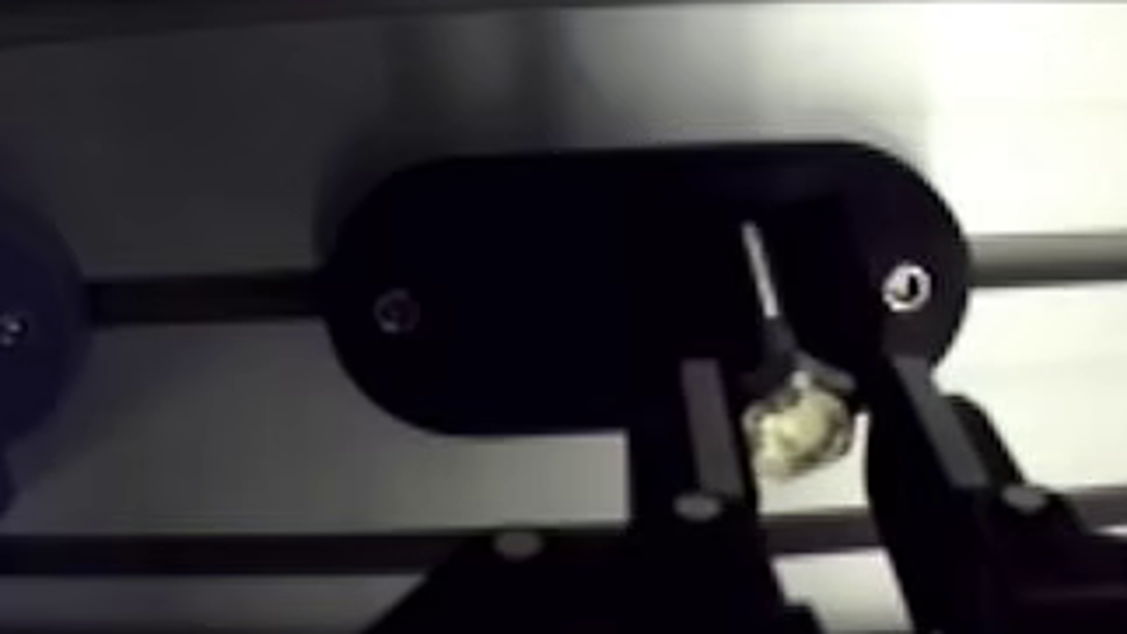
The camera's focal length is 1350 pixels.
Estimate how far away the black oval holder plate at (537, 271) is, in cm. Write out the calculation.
Real size ≈ 10.2 cm
Edges: (327, 302), (967, 275)
Size in pixels = √((967 − 327)² + (302 − 275)²) = 641 px
Distance from the camera = focal length × real size ÷ size in pixels = 1350 × 10.2 ÷ 641 = 21.5 cm
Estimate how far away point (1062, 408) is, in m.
0.231
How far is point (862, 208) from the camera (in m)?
0.205
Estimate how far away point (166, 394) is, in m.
0.227
